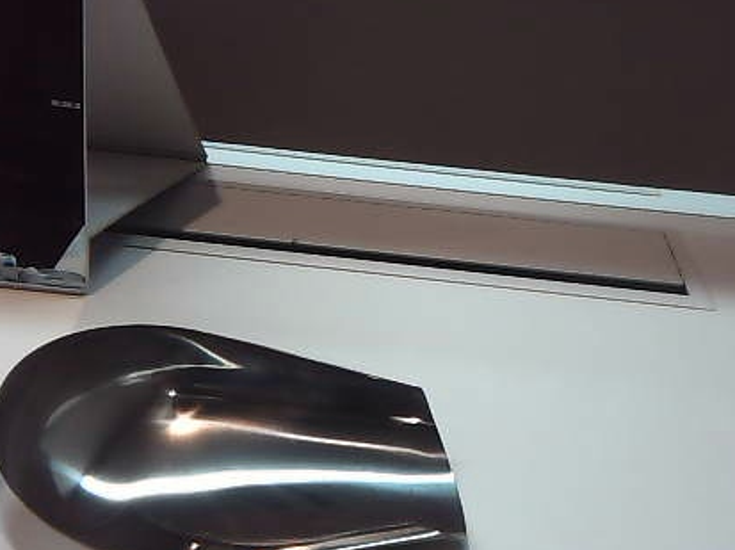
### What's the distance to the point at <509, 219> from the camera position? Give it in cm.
About 58.1 cm.

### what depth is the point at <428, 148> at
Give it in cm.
About 61.2 cm.

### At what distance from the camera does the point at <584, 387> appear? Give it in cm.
About 40.0 cm.

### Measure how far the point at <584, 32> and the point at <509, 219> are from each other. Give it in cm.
About 13.7 cm.

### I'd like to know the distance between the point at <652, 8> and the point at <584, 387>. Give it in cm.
About 28.4 cm.

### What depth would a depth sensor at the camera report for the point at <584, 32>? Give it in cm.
About 55.2 cm.

